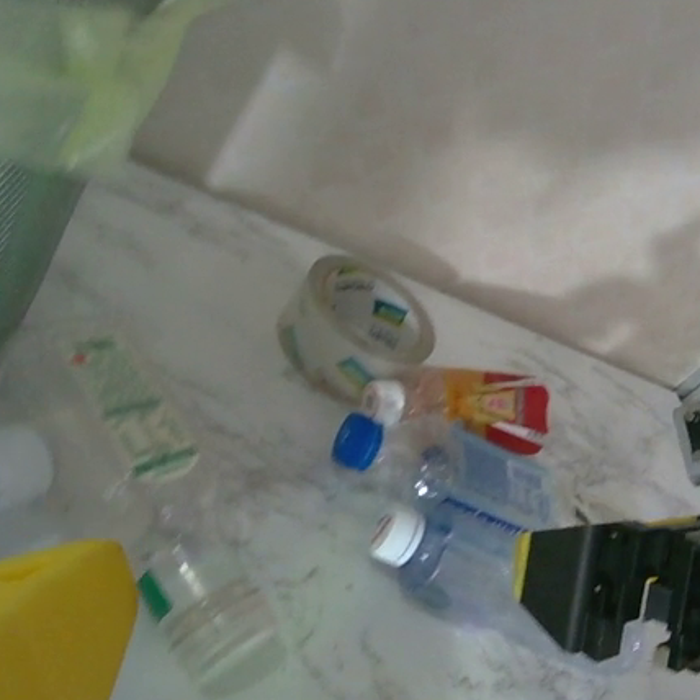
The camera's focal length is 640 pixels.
Robot hand: nearer to the tape roll or to the white cap at (401, 529)? Tell me briefly. Answer: Closer one's the white cap.
